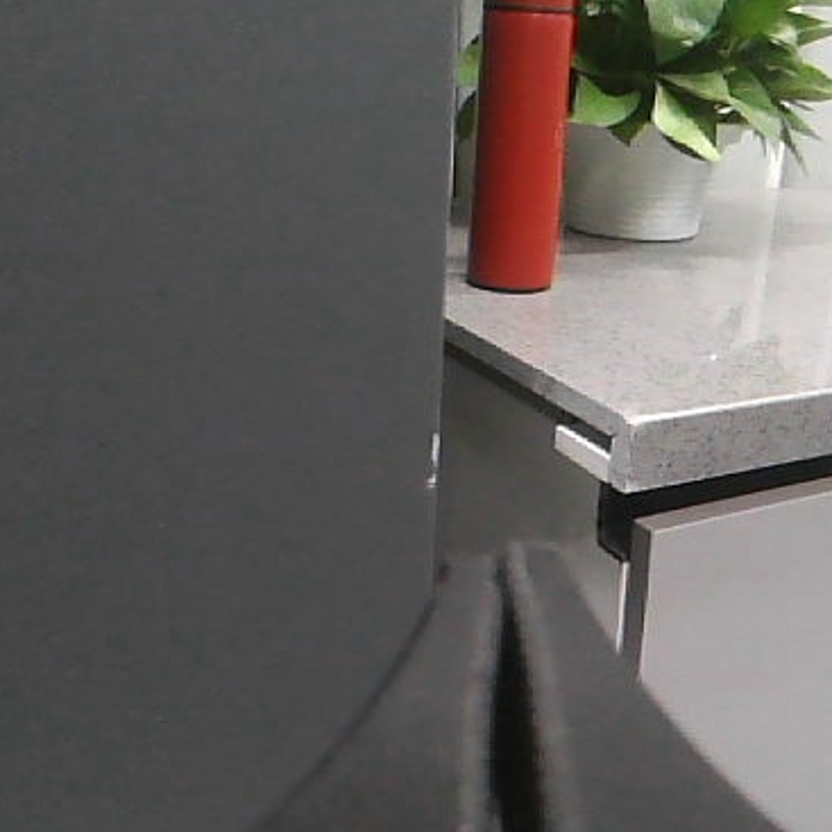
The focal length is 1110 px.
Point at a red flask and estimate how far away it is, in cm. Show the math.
Position in the image: (520, 128)
Endpoints: (476, 125), (565, 132)
Apparent span = √((565 − 476)² + (132 − 125)²) = 89 px
True span ≈ 6.9 cm
Distance = focal length × true span / apparent span = 1110 × 6.9 / 89 = 86.1 cm
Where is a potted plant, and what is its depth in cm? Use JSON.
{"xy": [667, 14], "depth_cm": 96.9}
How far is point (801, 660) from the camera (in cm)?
75.9
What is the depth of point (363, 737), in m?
0.079
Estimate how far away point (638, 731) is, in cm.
7.9
